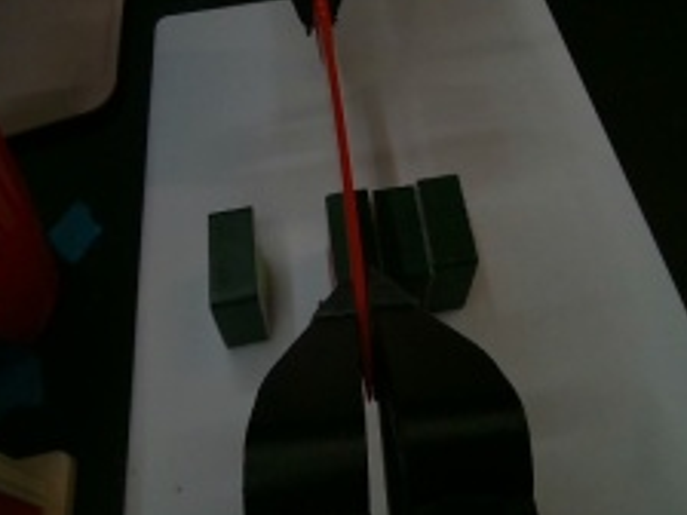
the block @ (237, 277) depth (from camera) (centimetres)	20.4
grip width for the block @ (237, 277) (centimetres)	2.3
